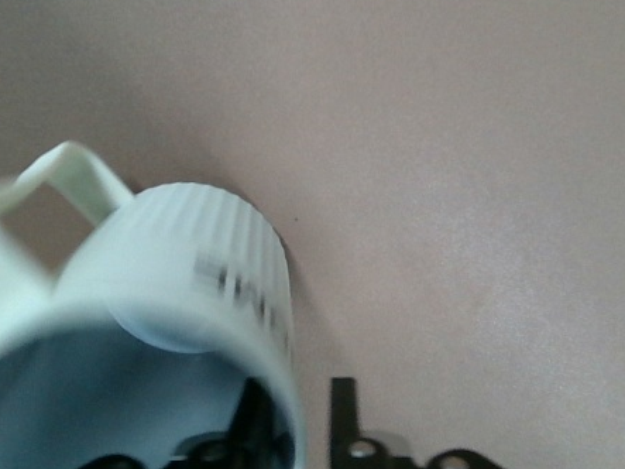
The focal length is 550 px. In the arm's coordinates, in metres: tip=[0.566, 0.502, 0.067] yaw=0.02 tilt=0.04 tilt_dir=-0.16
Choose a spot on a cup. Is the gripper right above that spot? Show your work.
Cup: pixel (122, 346)
Spot straight below the gripper: (302, 405)
Gap right in the image ≈ -0.066 m
Gap up in the image ≈ 0.005 m
Image right, in the arm's axes = (cos(yaw), sin(yaw)) = (cos(0.02), sin(0.02)) = (1.000, 0.020)
Image up, in the arm's axes = (-sin(yaw), cos(yaw)) = (-0.020, 1.000)
Move = gap right × image right + gap up × image up = -0.066 × (1.000, 0.020) + 0.005 × (-0.020, 1.000) = (-0.066, 0.004) m
New position = tip + move = (0.566, 0.502) + (-0.066, 0.004) = (0.500, 0.506) m
Length of the move = √((-0.066)² + 0.004²) = 0.066 m
Lined up (within 0.02 m)? 0.066 ≥ 0.02, so no
